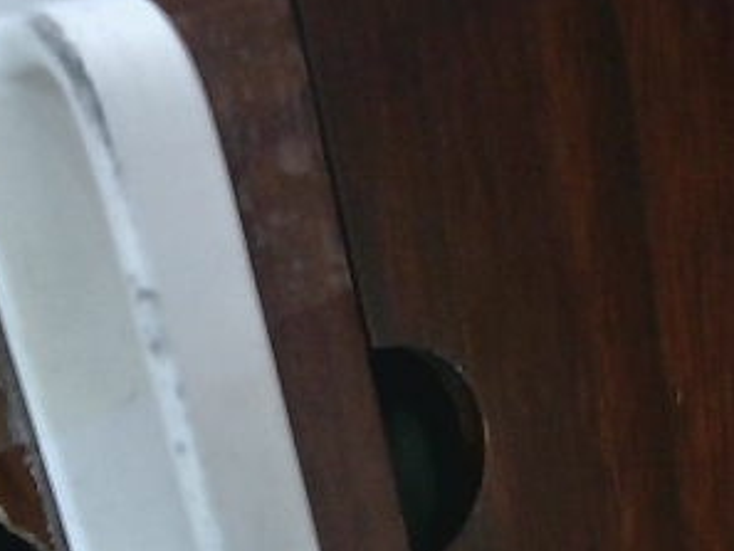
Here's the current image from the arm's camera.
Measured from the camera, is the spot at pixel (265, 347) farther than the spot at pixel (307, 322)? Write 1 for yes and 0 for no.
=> 0
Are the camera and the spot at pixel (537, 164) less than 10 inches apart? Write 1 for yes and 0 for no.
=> 1
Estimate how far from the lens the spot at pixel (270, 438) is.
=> 5.4 inches.
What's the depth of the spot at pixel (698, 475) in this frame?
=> 9.0 inches.
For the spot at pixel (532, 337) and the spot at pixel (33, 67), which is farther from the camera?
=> The spot at pixel (532, 337).
